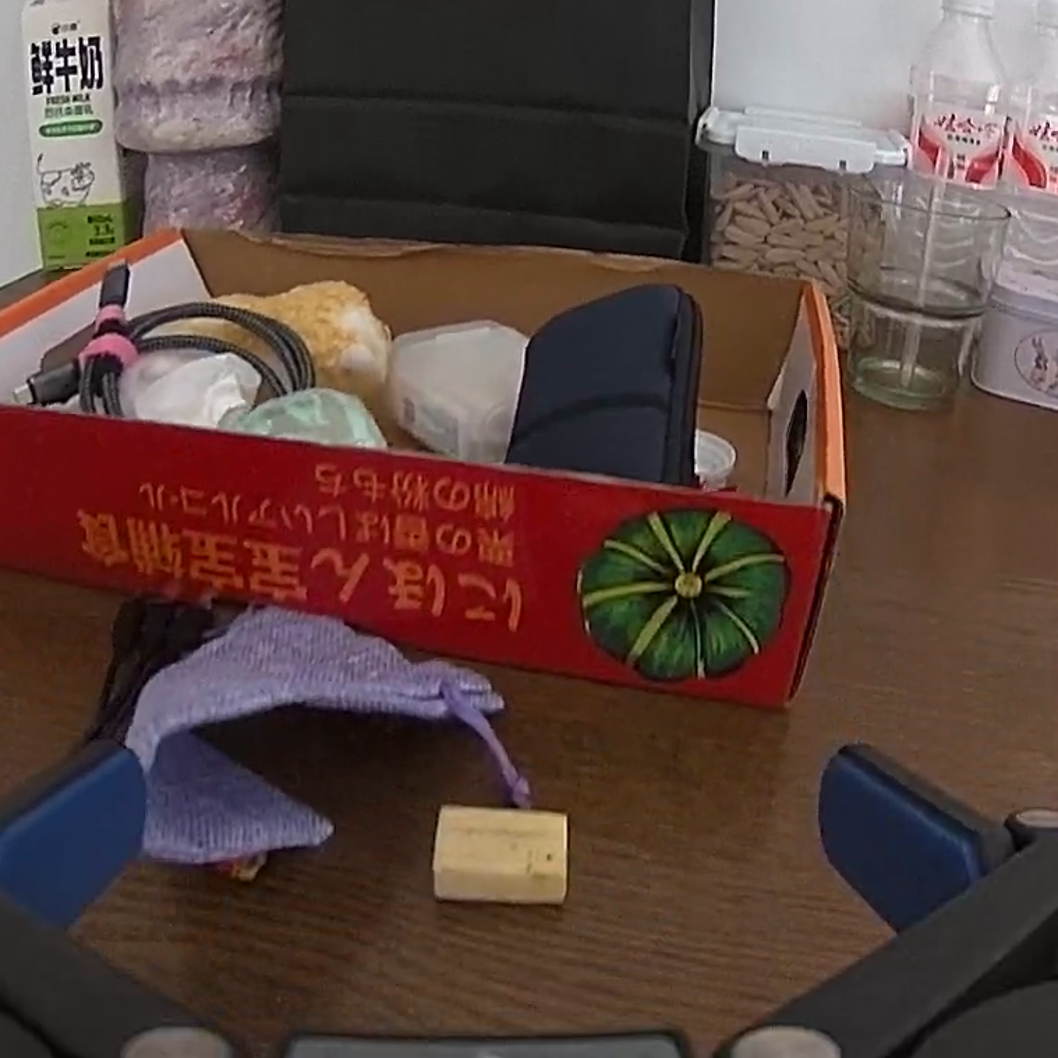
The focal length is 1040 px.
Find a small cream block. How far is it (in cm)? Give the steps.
Pixel: (501, 852)
Edge pixels: (432, 853), (569, 858)
Span in pixels = sqrt((569 - 432)^2 + (858 - 853)^2) = 137 px
Actual span: about 3.2 cm
Distance from the camera = focal length * actual span / span in pixels = 1040 * 3.2 / 137 = 24.3 cm
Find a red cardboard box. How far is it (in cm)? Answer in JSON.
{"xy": [343, 558], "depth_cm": 30.8}
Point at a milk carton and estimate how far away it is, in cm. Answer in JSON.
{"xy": [69, 121], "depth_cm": 66.4}
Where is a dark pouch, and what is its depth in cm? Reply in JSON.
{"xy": [608, 392], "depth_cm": 33.6}
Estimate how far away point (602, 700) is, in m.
0.303
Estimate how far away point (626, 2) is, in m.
0.511
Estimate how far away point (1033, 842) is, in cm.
8.2
